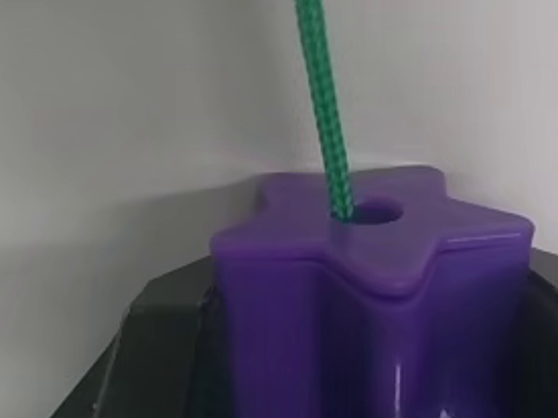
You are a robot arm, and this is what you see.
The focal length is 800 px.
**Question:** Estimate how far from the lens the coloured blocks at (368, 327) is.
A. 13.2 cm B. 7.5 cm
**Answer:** B

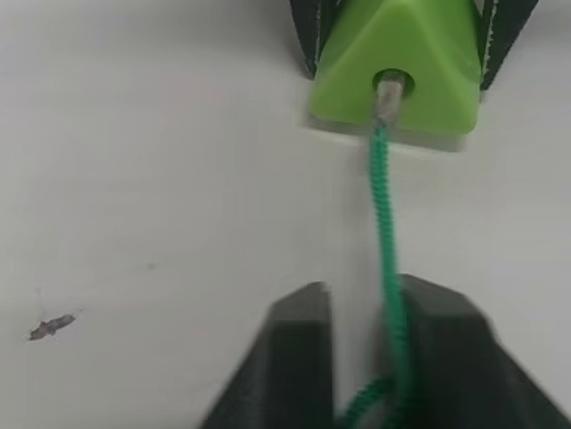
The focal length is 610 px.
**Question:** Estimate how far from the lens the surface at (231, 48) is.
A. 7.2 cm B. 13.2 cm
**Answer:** B

